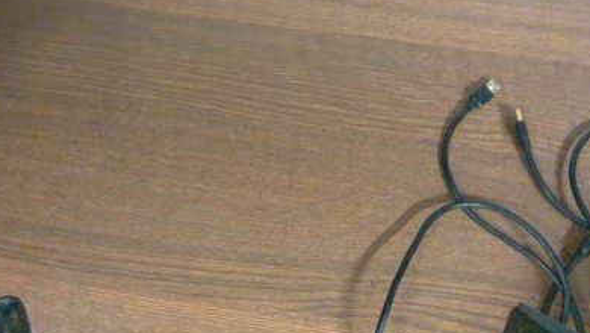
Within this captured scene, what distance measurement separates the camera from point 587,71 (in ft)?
1.644

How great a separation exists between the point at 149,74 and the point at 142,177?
10.7cm

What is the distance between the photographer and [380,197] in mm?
452

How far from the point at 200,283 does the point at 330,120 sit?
7.58 inches

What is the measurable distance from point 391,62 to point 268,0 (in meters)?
0.144

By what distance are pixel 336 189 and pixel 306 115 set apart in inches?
3.08

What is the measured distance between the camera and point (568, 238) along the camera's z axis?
448mm

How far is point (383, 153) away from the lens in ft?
1.527

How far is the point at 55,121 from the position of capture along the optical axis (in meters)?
0.462

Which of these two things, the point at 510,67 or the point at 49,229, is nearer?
the point at 49,229

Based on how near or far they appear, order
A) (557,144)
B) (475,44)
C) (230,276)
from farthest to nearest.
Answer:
(475,44) > (557,144) > (230,276)

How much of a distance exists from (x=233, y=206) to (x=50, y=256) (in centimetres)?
16.6

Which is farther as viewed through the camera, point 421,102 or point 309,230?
point 421,102

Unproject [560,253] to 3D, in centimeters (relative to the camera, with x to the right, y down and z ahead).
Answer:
(23.4, 7.7, 44.3)

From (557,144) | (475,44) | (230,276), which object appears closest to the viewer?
(230,276)

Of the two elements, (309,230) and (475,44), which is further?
(475,44)

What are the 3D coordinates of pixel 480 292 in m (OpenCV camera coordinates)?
(0.159, 0.108, 0.430)

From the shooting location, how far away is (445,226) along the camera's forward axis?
1.466 ft

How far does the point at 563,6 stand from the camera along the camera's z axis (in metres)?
0.524

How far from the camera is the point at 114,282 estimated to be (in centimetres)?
41.9

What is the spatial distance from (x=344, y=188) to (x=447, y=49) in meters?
0.184

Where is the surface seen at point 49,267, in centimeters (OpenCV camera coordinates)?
(-21.4, 8.8, 42.0)

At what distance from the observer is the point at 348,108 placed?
47.9 cm
